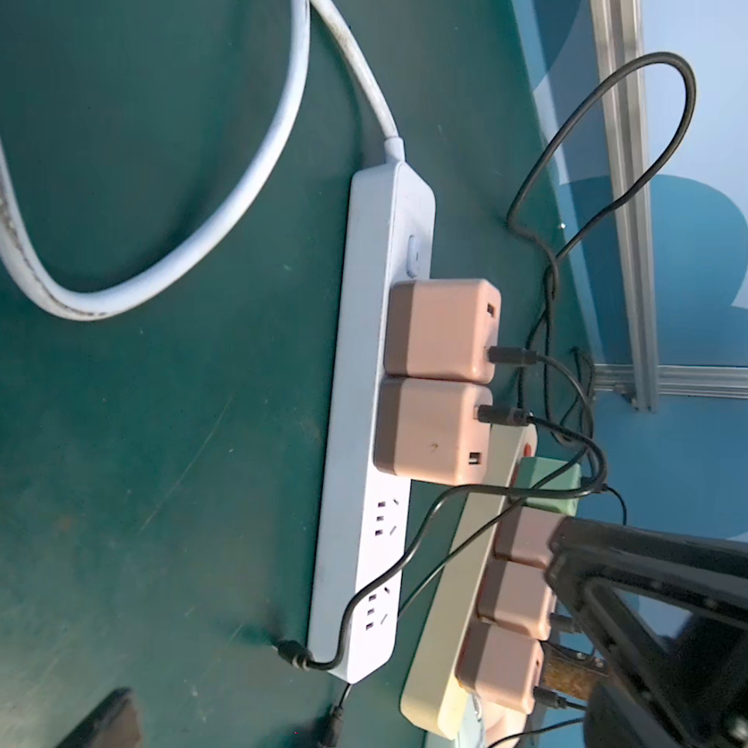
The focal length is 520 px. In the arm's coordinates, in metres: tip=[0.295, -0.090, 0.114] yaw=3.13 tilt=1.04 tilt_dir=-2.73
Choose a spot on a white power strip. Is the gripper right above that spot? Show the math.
White power strip: pixel (390, 214)
Where the gripper would land: (68, 568)
Gap right in the image ≈ 0.125 m
Gap up in the image ≈ 0.109 m
Image right, in the arm's axes = (cos(yaw), sin(yaw)) = (cos(3.13), sin(3.13)) = (-1.000, 0.012)
Image up, in the arm's axes = (-sin(yaw), cos(yaw)) = (-0.012, -1.000)
Move = gap right · image right + gap up · image up = 0.125 · (-1.000, 0.012) + 0.109 · (-0.012, -1.000) = (-0.126, -0.107) m
Target = tip + move = (0.295, -0.090) + (-0.126, -0.107) = (0.169, -0.197) m
Distance to move = √((-0.126)² + (-0.107)²) = 0.165 m
Lined up (within 0.02 m)? 0.165 ≥ 0.02, so no
